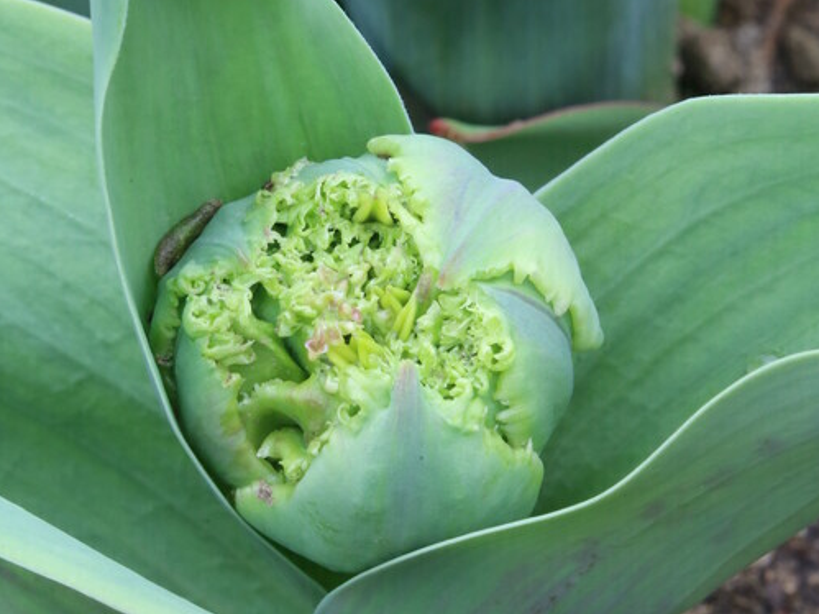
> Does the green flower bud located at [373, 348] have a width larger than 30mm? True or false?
True
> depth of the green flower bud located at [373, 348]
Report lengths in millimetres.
239
